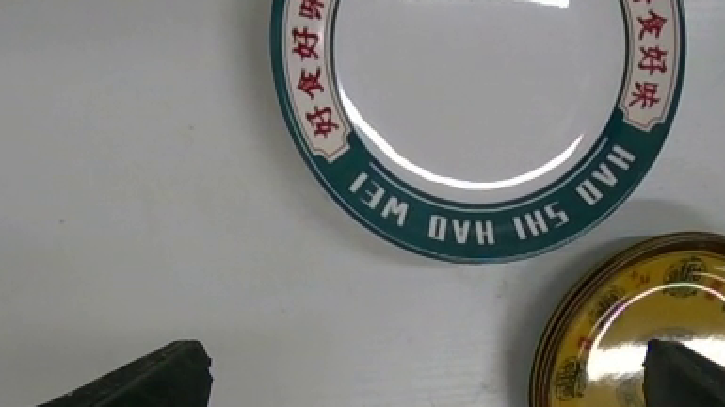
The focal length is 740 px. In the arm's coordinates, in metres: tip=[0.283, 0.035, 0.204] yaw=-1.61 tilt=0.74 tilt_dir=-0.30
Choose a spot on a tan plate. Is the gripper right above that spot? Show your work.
Tan plate: pixel (705, 293)
Spot straight below the gripper: (339, 237)
Error right in the image ≈ 0.181 m
Error up in the image ≈ -0.033 m
Image right, in the arm's axes = (cos(yaw), sin(yaw)) = (cos(-1.61), sin(-1.61)) = (-0.039, -0.999)
Image up, in the arm's axes = (-sin(yaw), cos(yaw)) = (0.999, -0.039)
Move = error right × image right + error up × image up = 0.181 × (-0.039, -0.999) + (-0.033) × (0.999, -0.039) = (-0.040, -0.180) m
Target = tip + move = (0.283, 0.035) + (-0.040, -0.180) = (0.243, -0.145) m
Length of the move = √((-0.040)² + (-0.180)²) = 0.184 m
Lined up (within 0.02 m)? 0.184 ≥ 0.02, so no
